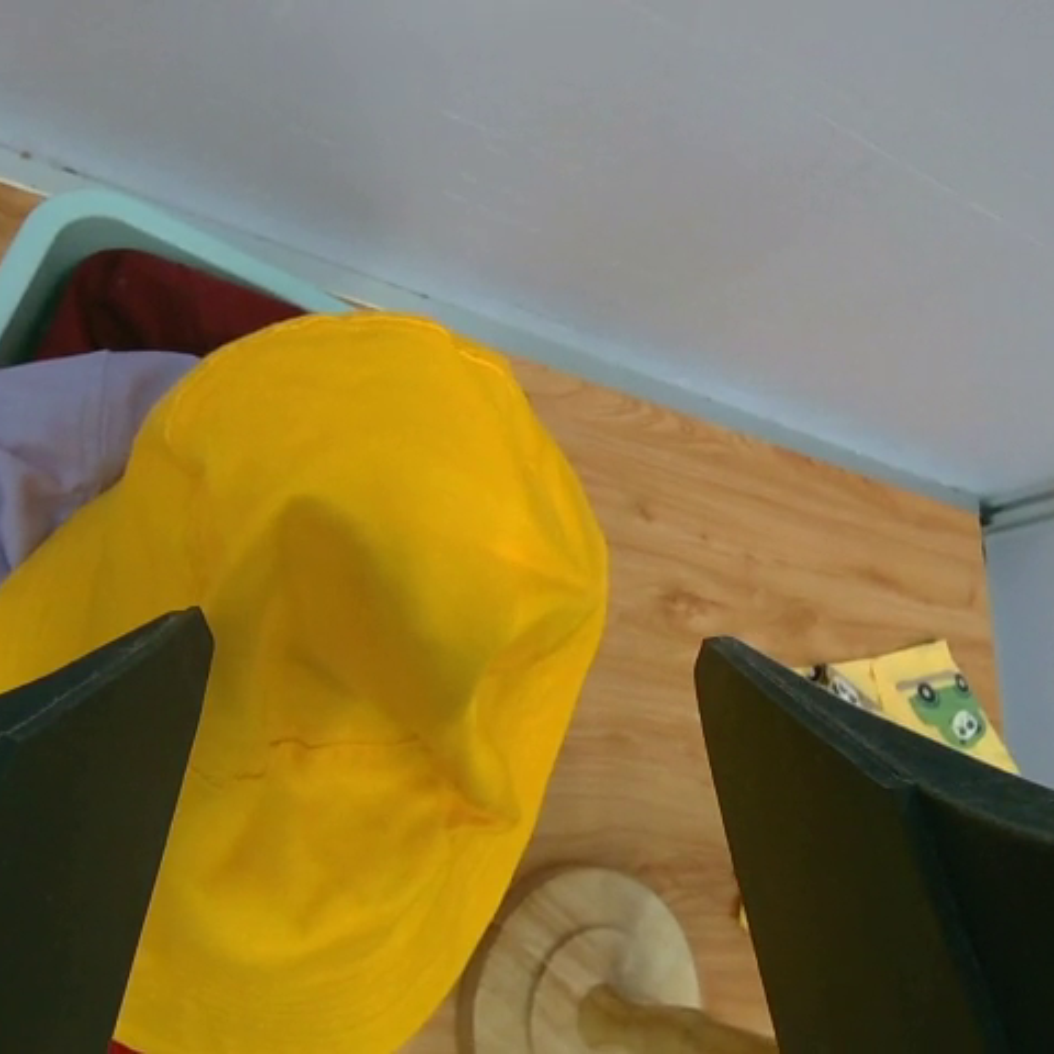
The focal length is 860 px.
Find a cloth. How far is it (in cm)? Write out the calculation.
Position in the image: (126, 301)
Opposite edges: (58, 305), (278, 299)
Apparent size = √((278 - 58)² + (305 - 299)²) = 220 px
Real size ≈ 8.7 cm
Depth = focal length × real size / apparent size = 860 × 8.7 / 220 = 34.0 cm
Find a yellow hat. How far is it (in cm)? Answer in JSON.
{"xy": [350, 484], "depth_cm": 16.4}
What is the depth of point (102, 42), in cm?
41.4
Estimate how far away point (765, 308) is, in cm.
58.0
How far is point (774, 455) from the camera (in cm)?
69.7
